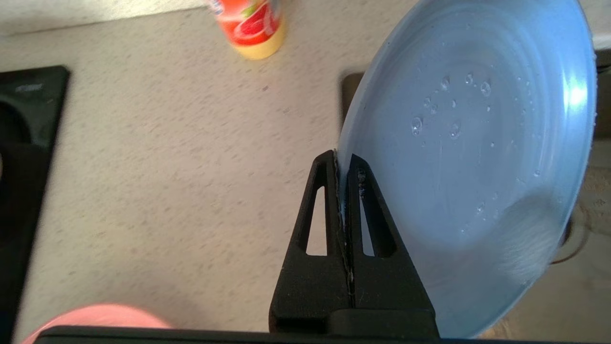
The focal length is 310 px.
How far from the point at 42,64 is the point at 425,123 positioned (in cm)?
42.5

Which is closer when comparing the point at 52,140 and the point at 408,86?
the point at 408,86

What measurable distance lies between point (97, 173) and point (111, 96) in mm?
84

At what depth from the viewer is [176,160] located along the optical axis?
287mm

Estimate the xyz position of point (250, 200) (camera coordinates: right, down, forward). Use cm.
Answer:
(-4.7, 2.0, 26.2)

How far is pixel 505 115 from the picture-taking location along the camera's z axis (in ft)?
0.651

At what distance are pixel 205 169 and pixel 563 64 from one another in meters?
0.275

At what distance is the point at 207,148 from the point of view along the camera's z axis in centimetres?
28.7

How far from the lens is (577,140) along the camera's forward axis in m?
0.202

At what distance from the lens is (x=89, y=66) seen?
0.341 meters

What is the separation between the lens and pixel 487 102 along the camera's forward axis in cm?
18.9

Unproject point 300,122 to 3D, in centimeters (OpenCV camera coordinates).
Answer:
(-0.5, -4.9, 28.0)

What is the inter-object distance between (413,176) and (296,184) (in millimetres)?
102

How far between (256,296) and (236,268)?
0.028 metres

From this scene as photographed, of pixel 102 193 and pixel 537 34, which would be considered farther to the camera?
pixel 102 193

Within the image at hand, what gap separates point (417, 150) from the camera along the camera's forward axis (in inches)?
7.07

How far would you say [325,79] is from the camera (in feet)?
0.961

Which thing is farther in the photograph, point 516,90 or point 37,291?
point 37,291

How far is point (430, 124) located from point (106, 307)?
28.7 cm

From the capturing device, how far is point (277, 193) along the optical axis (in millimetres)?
258

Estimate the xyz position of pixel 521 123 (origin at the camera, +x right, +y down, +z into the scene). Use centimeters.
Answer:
(14.3, -3.6, 20.5)
